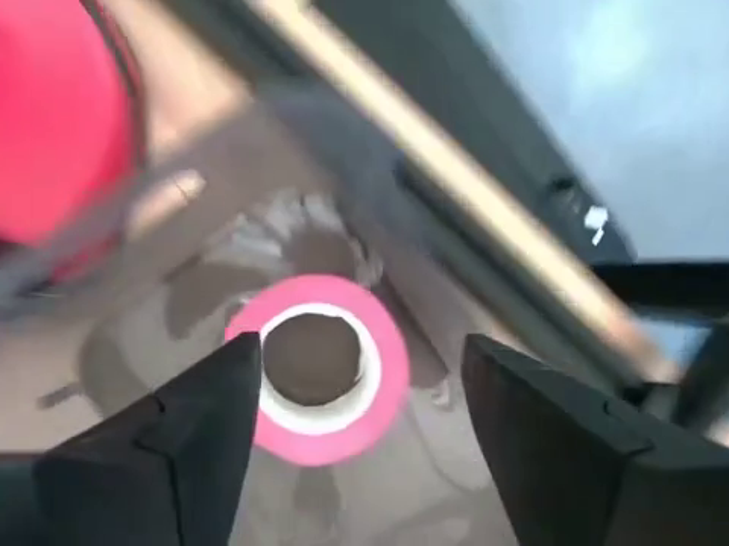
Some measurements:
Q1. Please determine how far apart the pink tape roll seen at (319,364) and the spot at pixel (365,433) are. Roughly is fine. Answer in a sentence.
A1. Going straight from the pink tape roll seen at (319,364) to the spot at pixel (365,433) covers 3 centimeters.

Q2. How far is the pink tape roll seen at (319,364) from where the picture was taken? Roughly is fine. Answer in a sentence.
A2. Seen from the camera, the pink tape roll seen at (319,364) lies at a depth of 18 centimeters.

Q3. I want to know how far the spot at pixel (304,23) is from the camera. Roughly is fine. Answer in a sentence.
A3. The distance between the lens and the spot at pixel (304,23) is 18 centimeters.

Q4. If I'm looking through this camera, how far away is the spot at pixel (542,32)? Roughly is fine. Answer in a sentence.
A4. In this image, the depth of the spot at pixel (542,32) is roughly 110 centimeters.

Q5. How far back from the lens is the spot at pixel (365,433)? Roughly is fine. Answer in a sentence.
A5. Measured from the camera, the spot at pixel (365,433) is 17 centimeters away.

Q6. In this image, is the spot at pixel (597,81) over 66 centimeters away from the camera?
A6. Yes.

